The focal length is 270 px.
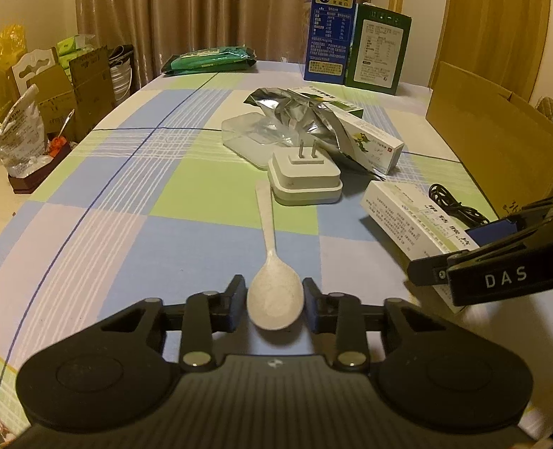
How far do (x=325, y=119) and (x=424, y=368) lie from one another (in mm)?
238

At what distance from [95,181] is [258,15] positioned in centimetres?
140.1

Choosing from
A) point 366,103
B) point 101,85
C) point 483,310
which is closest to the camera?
point 483,310

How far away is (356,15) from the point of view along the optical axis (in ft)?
1.313

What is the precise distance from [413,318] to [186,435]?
3.24 inches

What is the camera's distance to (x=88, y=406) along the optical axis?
3.6cm

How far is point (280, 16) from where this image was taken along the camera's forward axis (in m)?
1.122

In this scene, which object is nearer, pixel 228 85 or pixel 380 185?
pixel 380 185

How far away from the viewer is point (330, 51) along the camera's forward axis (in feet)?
1.553

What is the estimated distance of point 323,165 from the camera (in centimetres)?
23.8

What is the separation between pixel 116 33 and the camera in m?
1.104

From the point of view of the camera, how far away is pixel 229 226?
0.216 meters

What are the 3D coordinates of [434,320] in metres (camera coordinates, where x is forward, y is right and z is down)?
(0.076, 0.054, 0.033)

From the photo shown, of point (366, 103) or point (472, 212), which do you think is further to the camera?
point (366, 103)

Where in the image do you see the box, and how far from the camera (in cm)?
[416,219], 17.2 cm

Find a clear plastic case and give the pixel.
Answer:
(249, 136)

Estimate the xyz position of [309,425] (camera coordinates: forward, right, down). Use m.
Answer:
(0.041, 0.006, 0.040)

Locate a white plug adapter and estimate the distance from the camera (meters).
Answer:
(304, 176), 0.224 meters

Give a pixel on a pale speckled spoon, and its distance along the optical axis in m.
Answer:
[274,297], 0.149 m

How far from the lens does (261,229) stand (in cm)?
21.6

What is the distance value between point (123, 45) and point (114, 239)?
1.494 meters
